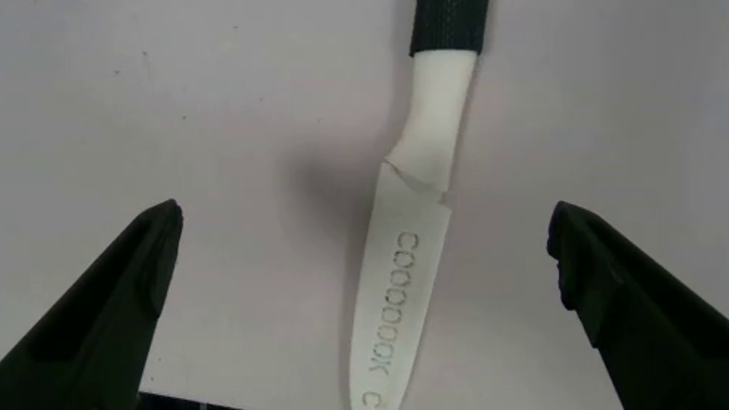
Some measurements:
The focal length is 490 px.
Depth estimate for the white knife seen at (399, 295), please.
About 17.0 centimetres
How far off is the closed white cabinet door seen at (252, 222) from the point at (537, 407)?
Not in frame
